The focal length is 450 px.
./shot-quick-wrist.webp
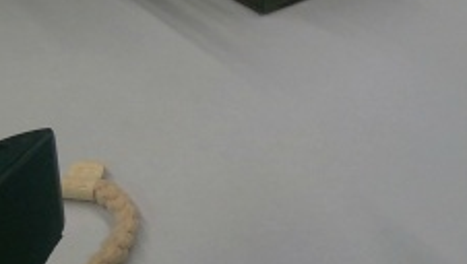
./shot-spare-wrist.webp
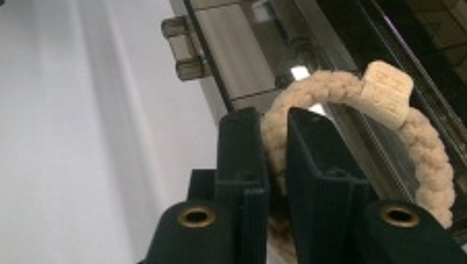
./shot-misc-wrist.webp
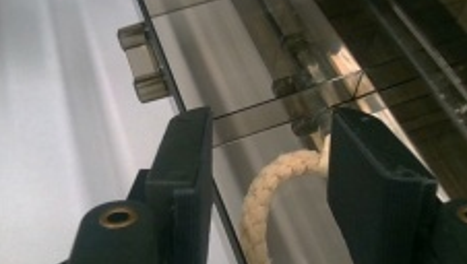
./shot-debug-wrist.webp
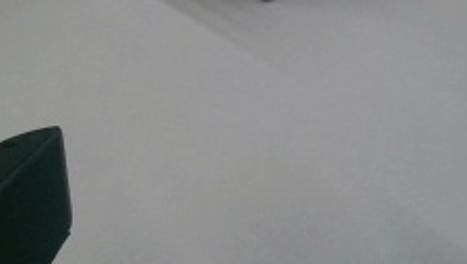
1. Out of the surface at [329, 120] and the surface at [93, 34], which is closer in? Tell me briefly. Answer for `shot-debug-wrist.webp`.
Should be the surface at [329, 120].
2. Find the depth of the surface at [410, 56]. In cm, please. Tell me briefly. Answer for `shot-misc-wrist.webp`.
Maybe 14.3 cm.
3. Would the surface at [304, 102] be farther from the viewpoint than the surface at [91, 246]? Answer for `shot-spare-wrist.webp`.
No.
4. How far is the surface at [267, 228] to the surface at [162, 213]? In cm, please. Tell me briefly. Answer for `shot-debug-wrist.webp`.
Close to 3.8 cm.
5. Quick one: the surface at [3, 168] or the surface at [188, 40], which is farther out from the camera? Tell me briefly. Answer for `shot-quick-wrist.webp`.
I'd go with the surface at [188, 40].
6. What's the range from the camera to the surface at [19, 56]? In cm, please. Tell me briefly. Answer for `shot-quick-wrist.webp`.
24.2 cm or so.
